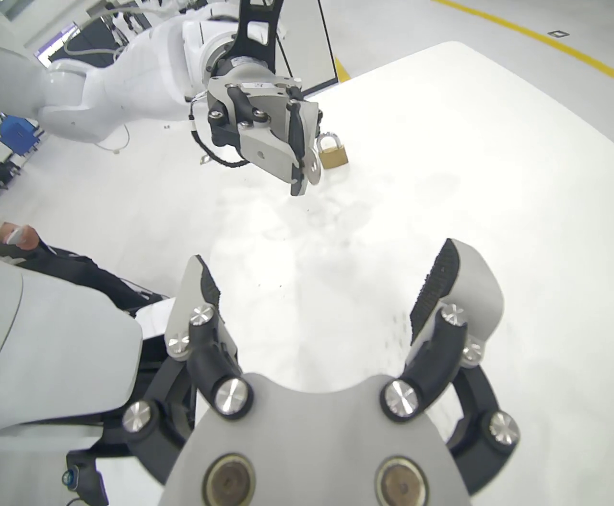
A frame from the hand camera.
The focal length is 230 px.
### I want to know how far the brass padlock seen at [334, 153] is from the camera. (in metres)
0.368m

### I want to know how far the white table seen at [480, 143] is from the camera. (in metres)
0.322m

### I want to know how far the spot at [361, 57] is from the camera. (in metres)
2.106m

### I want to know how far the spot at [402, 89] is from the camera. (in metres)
0.449m

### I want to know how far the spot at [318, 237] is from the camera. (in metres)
0.327m

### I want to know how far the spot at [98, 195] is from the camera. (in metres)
2.337m

